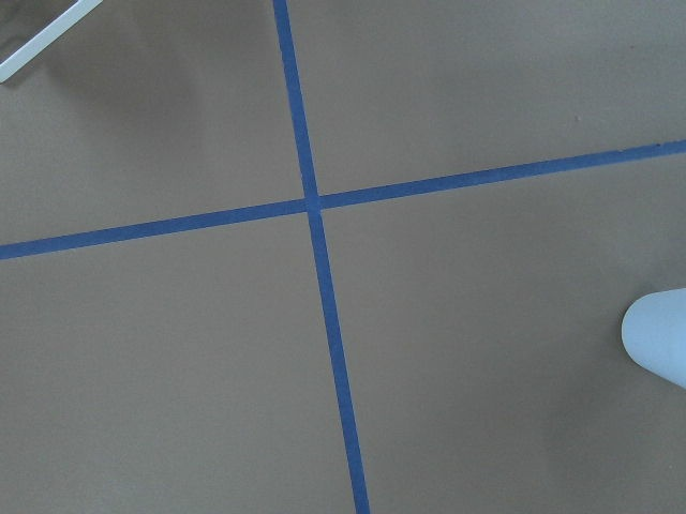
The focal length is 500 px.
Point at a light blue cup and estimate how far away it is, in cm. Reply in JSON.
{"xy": [660, 343], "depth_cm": 31.7}
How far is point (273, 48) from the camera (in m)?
0.362
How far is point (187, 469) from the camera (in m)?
0.353
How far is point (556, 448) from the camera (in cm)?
36.7
